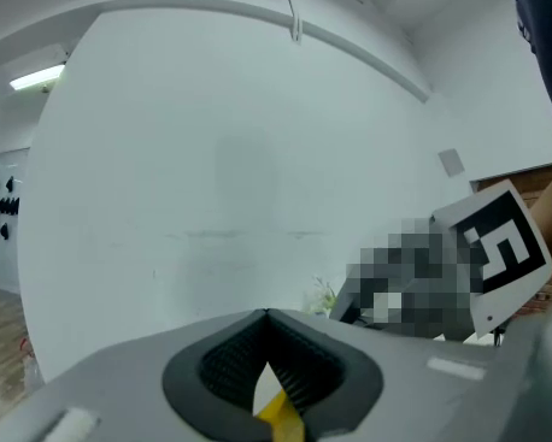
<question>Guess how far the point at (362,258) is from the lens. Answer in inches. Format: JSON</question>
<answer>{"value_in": 27.2}</answer>
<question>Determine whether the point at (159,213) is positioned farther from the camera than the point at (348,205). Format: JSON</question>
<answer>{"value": false}</answer>
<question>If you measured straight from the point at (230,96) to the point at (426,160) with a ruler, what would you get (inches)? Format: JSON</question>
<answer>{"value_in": 48.5}</answer>
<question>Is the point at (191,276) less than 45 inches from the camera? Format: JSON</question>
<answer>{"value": true}</answer>
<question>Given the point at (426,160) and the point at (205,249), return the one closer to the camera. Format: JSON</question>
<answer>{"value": "point at (205,249)"}</answer>
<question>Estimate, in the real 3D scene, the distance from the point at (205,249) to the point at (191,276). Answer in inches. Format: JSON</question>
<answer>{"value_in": 3.5}</answer>
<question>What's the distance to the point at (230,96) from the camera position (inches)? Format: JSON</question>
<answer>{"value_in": 21.9}</answer>
